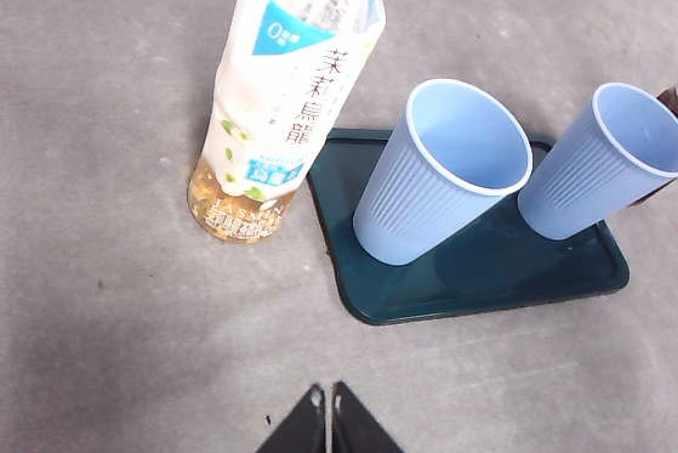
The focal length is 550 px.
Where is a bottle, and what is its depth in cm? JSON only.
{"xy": [305, 33], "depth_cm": 22.5}
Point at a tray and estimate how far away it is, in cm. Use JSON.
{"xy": [496, 266], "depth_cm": 42.2}
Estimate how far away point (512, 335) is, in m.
0.40
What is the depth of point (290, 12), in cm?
23.1
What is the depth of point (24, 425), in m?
0.27
